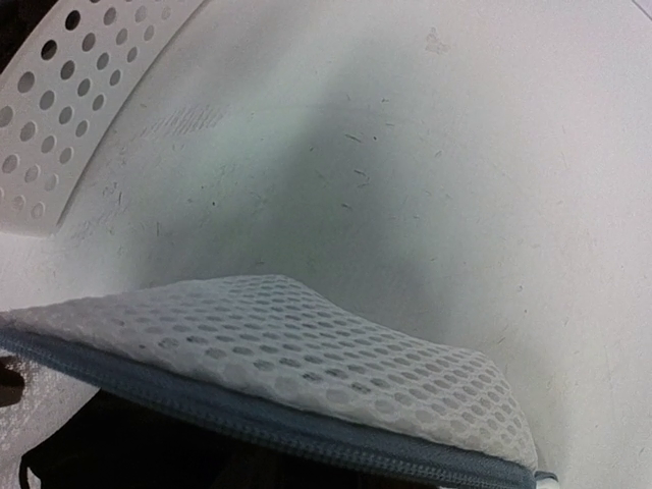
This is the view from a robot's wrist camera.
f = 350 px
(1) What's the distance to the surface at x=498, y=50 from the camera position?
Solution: Looks like 7.1 inches.
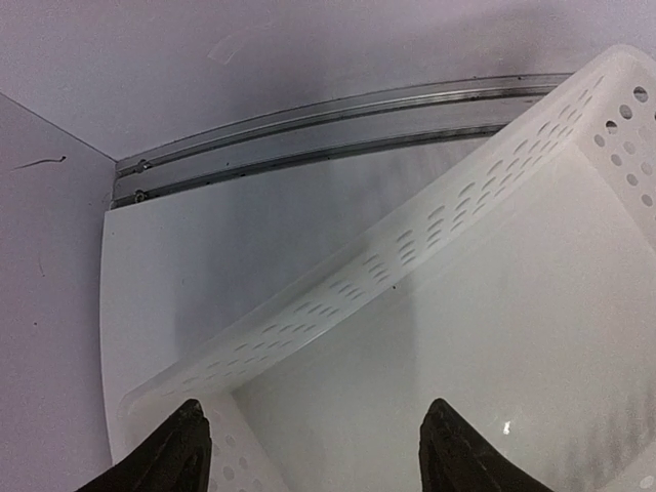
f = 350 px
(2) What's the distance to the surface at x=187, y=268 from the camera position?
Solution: Looks like 9.0 inches.
